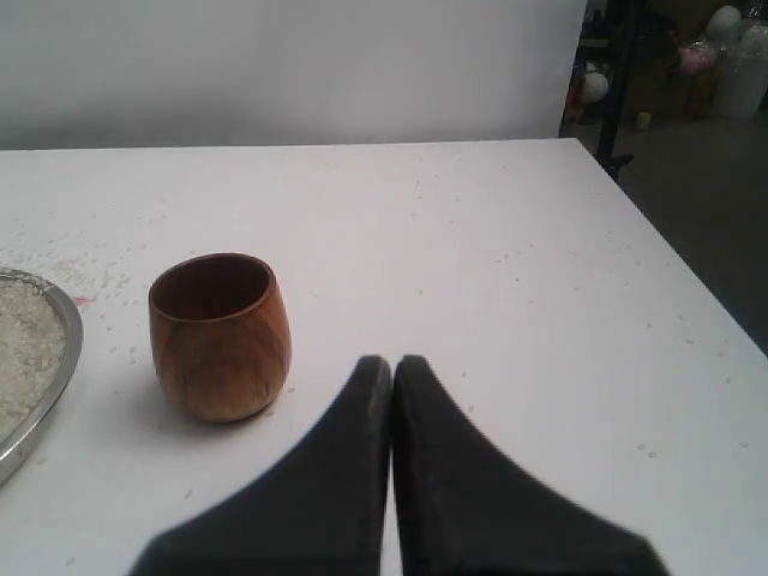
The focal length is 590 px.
Q: gripper aperture needed for the wooden cup?
[A] 1.7 centimeters [B] 3.5 centimeters [C] 7.5 centimeters
A: C
Q: How far back from the lens is the wooden cup?
[A] 18.0 centimeters [B] 10.4 centimeters [C] 31.0 centimeters [D] 6.1 centimeters
A: C
